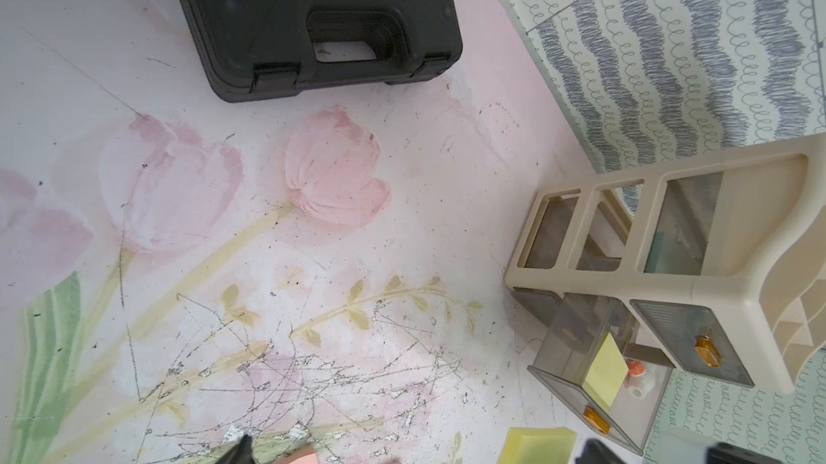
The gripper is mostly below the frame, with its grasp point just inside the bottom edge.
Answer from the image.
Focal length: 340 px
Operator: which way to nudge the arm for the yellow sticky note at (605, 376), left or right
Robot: Right
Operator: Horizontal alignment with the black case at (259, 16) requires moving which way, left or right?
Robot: Left
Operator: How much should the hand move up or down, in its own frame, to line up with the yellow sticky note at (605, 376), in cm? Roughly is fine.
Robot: Down 21 centimeters
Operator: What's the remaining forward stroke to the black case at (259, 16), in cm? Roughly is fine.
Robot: 22 centimeters
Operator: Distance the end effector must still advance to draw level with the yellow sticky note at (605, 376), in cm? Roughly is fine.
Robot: 26 centimeters
